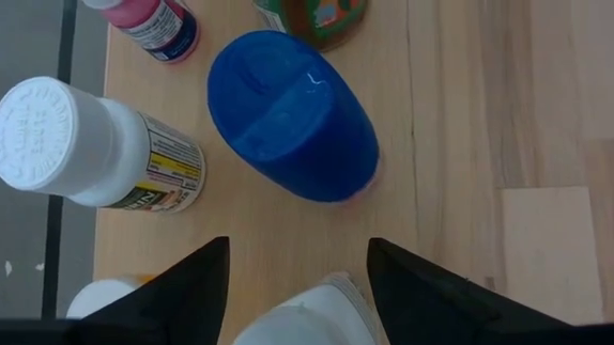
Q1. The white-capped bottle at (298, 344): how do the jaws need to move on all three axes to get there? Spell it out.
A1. Left by zero centimetres, down by two centimetres, back by two centimetres

